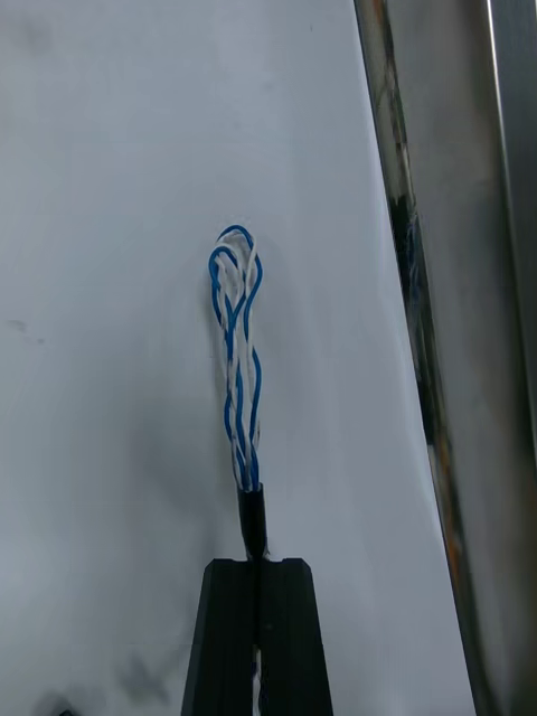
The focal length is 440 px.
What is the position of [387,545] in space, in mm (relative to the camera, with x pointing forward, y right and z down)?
(131, 38, 56)

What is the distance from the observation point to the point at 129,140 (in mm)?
105

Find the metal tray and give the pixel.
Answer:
[446, 337]

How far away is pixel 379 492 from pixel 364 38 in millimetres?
118

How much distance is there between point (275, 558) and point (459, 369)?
0.074 meters

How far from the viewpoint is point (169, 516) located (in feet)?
0.397

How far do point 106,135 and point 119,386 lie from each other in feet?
0.200

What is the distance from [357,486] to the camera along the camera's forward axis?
127mm

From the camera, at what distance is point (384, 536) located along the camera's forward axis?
5.13 inches

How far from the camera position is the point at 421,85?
0.105 m

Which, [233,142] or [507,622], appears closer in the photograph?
[233,142]

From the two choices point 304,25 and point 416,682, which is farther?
point 416,682

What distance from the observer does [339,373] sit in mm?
121

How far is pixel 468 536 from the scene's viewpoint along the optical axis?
0.127 meters

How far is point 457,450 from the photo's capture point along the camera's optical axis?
0.123m

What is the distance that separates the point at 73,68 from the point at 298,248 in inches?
2.63

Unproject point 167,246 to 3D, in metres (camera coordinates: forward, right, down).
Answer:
(0.110, -0.023, -0.028)
